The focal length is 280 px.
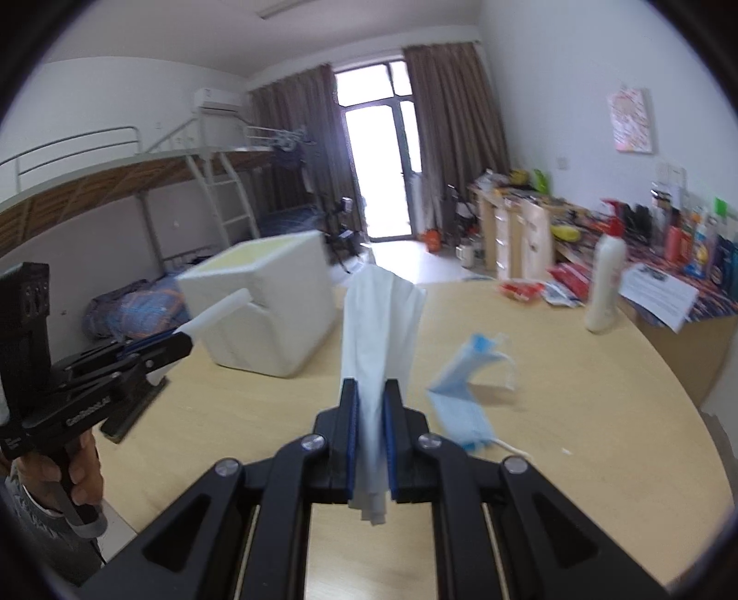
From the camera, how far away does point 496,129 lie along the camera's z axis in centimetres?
265.4

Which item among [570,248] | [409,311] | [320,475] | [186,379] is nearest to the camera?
[320,475]

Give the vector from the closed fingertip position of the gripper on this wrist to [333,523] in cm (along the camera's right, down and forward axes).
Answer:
(-3.1, 13.5, 5.6)

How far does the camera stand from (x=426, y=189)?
10.801 ft

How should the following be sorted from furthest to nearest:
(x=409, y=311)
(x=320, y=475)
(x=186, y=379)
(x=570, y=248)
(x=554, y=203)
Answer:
(x=554, y=203) → (x=570, y=248) → (x=186, y=379) → (x=409, y=311) → (x=320, y=475)

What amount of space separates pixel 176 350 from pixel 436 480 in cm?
18.7

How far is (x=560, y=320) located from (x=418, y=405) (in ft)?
0.919

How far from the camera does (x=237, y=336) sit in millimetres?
356

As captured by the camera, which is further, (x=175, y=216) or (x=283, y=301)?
(x=175, y=216)

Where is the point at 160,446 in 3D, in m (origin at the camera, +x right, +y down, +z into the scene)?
(-0.275, 0.173, 0.265)

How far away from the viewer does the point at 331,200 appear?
3.600 meters

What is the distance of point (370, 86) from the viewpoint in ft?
9.436

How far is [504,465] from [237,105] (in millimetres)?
4348

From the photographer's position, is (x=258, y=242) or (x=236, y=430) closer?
(x=236, y=430)

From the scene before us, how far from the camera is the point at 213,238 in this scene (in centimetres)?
286.9

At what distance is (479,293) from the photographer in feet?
1.649

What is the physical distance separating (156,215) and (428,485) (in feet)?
10.020

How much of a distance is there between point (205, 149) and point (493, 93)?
10.670 ft

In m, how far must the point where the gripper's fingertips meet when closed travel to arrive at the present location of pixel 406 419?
0.040

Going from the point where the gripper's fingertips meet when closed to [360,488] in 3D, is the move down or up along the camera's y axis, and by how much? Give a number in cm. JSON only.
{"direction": "down", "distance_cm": 3.1}

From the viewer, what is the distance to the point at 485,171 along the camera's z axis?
9.774 feet

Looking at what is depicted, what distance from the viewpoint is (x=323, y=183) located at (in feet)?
11.218

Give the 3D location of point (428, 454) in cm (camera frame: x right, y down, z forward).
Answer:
(1.6, 3.8, 7.0)

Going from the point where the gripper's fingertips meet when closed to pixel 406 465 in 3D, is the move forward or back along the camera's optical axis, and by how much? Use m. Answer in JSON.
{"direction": "back", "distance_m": 0.059}

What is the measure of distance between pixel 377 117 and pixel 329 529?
4.033m

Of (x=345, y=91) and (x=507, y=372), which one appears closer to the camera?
(x=507, y=372)

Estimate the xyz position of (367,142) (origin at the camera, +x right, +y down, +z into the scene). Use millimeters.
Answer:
(-33, -2299, 3300)
